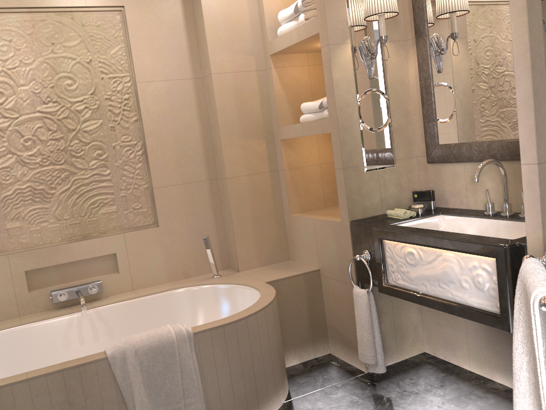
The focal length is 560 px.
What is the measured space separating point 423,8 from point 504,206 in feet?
3.63

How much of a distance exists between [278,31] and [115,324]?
197 cm

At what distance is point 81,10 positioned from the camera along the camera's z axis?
321 centimetres

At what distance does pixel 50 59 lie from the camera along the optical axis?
316 cm

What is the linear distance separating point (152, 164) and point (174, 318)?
0.94 m

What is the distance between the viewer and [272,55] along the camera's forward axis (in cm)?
348

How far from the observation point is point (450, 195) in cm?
295

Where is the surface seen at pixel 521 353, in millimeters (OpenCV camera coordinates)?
(604, 359, 1342)

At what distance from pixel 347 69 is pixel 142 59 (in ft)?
4.14

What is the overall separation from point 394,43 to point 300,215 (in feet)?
3.85

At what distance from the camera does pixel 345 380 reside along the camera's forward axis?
300cm

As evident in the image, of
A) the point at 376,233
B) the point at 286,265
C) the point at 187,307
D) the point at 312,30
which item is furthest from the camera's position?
the point at 286,265

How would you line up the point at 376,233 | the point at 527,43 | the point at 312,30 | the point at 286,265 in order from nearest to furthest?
the point at 527,43, the point at 376,233, the point at 312,30, the point at 286,265

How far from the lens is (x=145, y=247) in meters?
3.41

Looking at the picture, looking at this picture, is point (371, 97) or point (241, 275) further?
point (241, 275)

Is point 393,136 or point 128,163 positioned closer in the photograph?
point 393,136

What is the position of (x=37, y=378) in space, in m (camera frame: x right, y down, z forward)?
(-0.93, 0.69, 2.19)

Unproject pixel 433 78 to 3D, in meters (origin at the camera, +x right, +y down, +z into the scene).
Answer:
(0.83, -0.66, 2.90)

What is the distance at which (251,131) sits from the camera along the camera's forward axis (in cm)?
352

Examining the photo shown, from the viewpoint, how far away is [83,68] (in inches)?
128

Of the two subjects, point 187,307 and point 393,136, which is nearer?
point 393,136

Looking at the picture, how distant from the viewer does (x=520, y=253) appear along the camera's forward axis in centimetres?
198

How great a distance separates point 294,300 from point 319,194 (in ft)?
2.51
